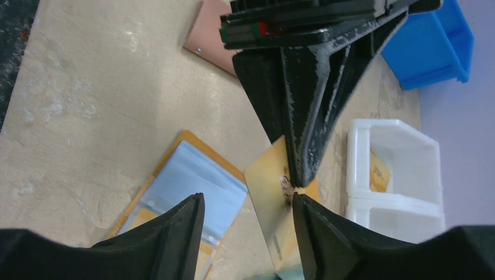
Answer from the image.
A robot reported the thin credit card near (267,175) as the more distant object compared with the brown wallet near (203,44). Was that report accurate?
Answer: no
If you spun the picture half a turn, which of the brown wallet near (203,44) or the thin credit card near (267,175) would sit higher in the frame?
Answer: the thin credit card
